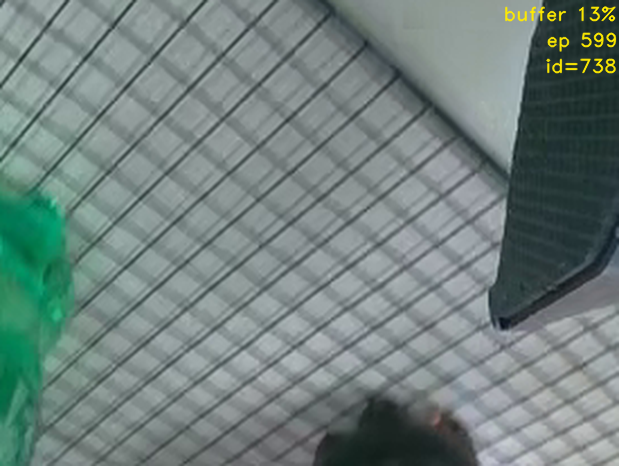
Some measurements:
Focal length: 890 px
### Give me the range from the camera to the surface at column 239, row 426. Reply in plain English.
The surface at column 239, row 426 sits about 33.0cm away.

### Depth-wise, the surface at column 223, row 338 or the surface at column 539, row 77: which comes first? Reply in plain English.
The surface at column 539, row 77 is closest.

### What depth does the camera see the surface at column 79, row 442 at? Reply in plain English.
Looks like 33.8cm.

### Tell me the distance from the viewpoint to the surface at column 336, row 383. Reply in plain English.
That's 31.6cm.

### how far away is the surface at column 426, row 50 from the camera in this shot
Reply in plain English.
Estimated at 24.3cm.

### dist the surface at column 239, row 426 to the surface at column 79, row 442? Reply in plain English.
They're about 6.4cm apart.

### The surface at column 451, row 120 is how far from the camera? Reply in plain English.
25.5cm from the camera.

